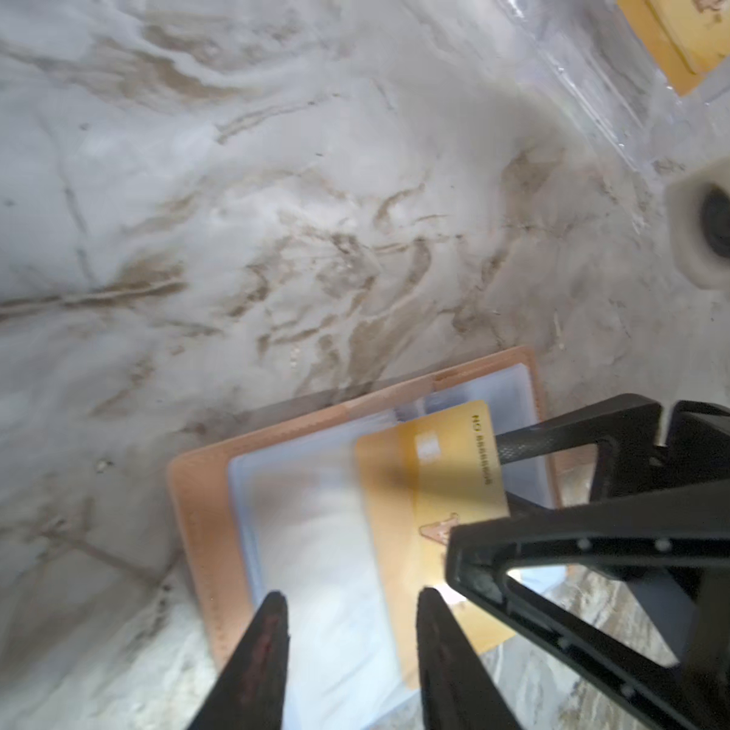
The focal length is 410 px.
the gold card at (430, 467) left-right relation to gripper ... right
